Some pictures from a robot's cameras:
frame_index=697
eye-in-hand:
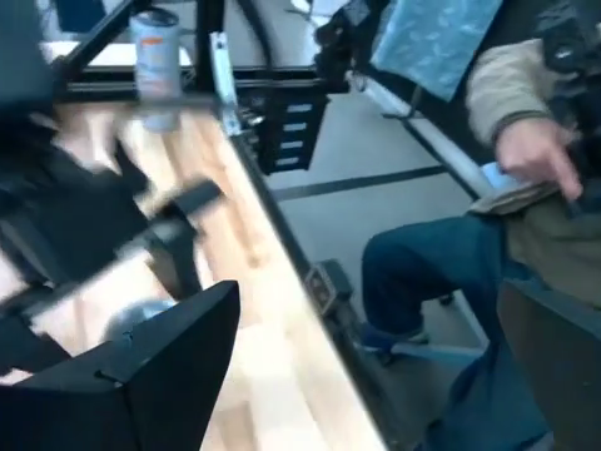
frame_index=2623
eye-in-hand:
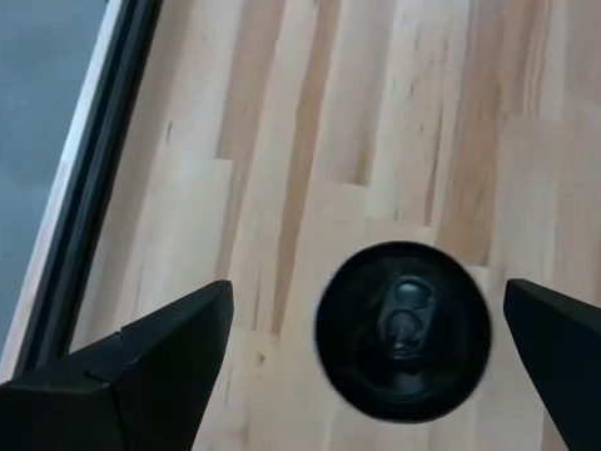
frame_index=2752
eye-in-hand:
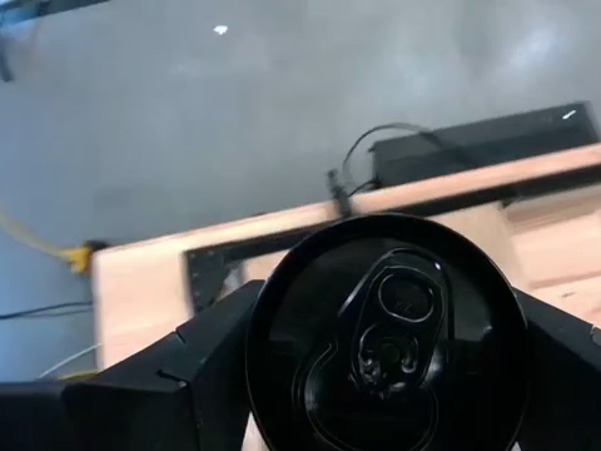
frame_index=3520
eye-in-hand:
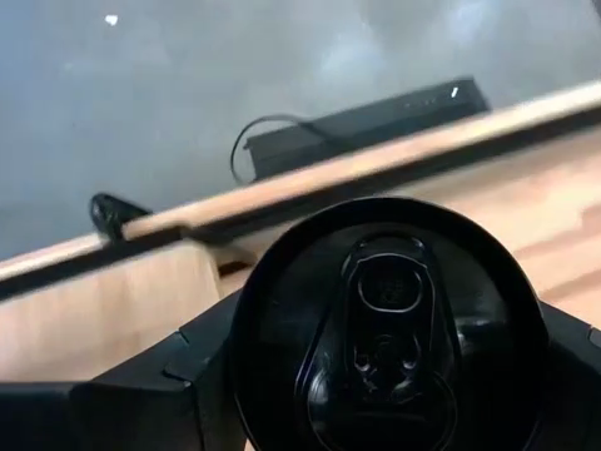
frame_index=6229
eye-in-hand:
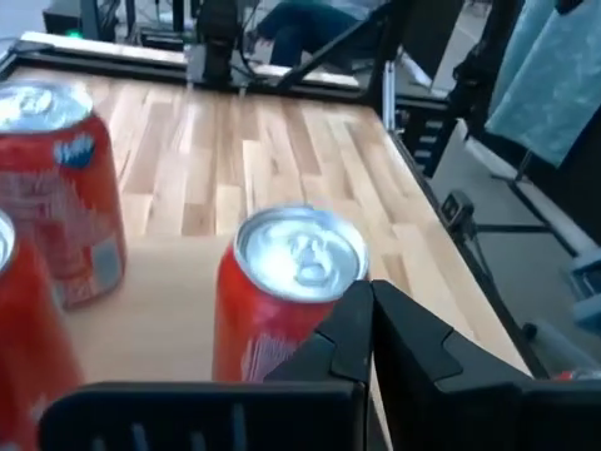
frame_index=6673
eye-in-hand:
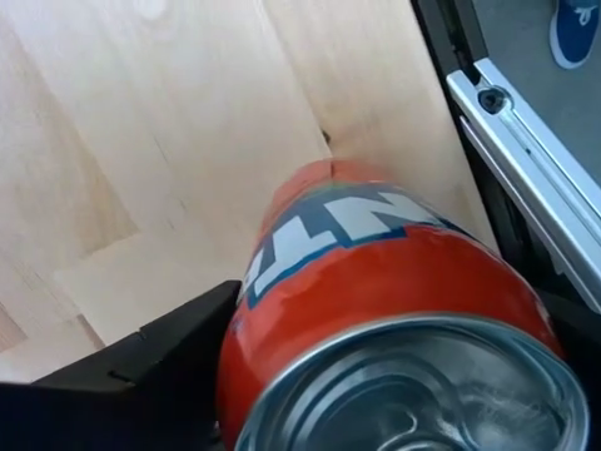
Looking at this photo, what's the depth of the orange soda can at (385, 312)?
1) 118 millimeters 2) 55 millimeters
2)
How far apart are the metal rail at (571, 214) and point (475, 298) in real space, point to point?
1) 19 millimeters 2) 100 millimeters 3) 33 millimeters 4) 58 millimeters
2)
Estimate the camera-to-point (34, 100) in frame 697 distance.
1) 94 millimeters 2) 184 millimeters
2)
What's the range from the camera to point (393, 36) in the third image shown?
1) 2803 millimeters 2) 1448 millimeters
2)
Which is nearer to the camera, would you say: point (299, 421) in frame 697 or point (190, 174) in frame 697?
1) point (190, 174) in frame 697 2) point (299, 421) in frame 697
2)
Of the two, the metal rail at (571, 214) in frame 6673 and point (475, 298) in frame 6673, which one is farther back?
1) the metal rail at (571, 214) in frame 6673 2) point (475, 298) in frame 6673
1)
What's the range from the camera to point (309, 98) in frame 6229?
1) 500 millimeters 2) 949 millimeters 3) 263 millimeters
2)
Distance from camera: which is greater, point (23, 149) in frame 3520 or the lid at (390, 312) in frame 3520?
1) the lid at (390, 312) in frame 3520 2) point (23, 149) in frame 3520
2)
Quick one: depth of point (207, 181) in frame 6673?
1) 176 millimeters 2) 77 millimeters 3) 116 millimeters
1)
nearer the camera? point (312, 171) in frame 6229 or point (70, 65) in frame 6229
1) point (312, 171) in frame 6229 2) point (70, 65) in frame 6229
1)
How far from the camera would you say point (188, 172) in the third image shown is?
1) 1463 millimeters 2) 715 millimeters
1)
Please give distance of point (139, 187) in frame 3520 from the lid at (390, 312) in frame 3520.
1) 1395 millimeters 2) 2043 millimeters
1)
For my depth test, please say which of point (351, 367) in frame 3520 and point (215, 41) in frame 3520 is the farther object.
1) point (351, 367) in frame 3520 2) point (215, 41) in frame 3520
2)
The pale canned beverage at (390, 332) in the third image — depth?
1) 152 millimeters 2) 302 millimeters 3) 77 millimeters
3)
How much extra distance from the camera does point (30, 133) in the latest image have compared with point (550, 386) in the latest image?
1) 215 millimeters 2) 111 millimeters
2)
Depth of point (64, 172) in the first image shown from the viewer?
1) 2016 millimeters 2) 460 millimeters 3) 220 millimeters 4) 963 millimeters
3)
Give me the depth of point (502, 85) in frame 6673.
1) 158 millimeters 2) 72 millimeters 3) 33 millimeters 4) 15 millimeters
1)
